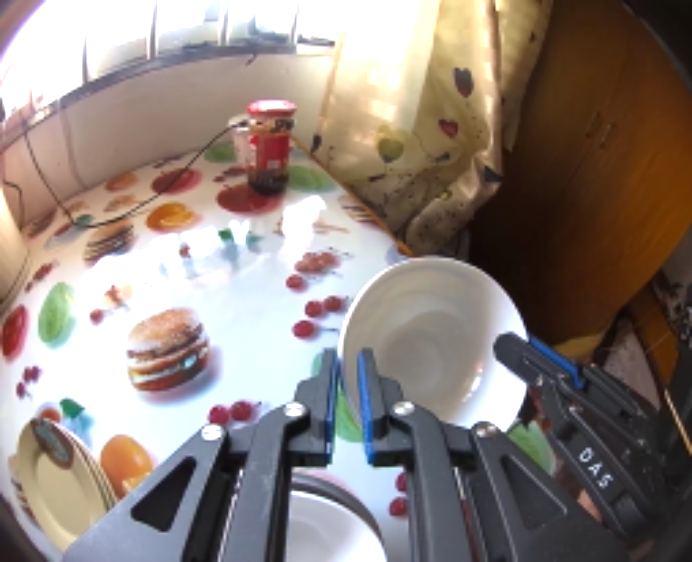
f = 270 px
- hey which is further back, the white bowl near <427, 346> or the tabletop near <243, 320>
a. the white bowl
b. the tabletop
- b
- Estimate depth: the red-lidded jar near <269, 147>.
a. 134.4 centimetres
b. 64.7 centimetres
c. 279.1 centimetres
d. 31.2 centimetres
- d
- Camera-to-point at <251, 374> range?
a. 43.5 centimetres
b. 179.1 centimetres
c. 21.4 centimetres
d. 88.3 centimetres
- c
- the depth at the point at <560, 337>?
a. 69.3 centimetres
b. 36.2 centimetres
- a
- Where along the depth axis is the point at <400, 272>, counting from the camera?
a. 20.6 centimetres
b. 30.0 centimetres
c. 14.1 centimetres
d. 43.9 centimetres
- c
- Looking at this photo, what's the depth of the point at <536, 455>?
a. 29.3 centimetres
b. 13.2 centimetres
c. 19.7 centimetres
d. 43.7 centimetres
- c
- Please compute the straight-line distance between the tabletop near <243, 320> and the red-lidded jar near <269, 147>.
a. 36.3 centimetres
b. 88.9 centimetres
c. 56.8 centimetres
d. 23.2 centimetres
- d
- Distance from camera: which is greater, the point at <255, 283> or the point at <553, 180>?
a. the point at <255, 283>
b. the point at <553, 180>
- b
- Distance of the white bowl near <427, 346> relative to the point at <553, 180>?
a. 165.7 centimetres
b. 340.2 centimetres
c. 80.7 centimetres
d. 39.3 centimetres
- c
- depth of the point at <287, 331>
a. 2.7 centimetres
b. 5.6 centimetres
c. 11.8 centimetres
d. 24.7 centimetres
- d
